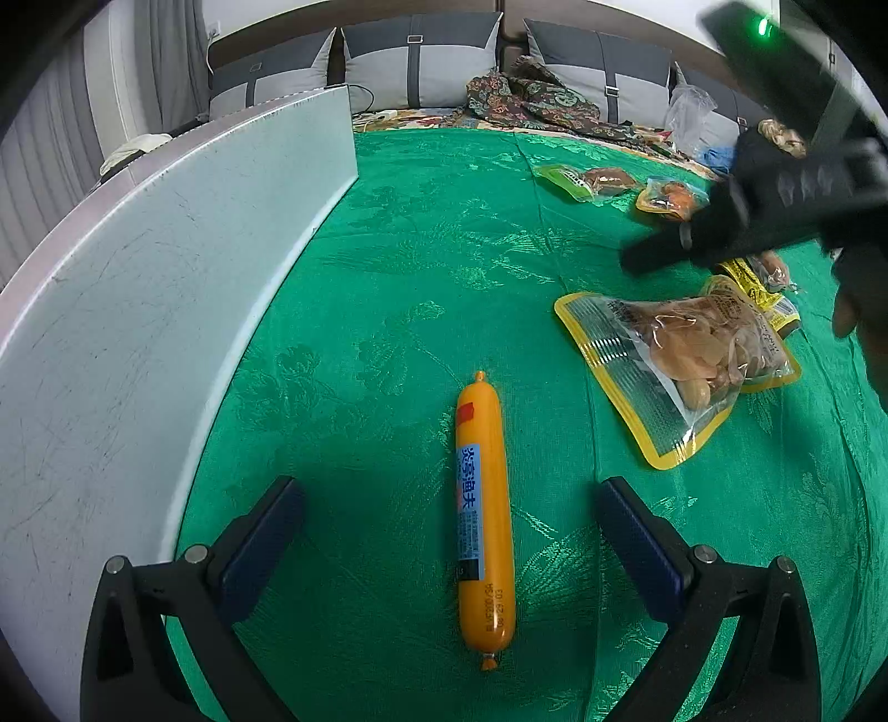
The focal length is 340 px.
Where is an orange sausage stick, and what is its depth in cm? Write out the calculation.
Pixel: (482, 517)
Endpoints: (457, 521), (511, 520)
Span in the image = √((511 − 457)² + (521 − 520)²) = 54 px
True span ≈ 1.7 cm
Depth = focal length × true span / span in the image = 340 × 1.7 / 54 = 10.7 cm
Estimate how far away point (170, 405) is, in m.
0.099
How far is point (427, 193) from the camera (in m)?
0.252
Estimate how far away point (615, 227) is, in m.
0.228
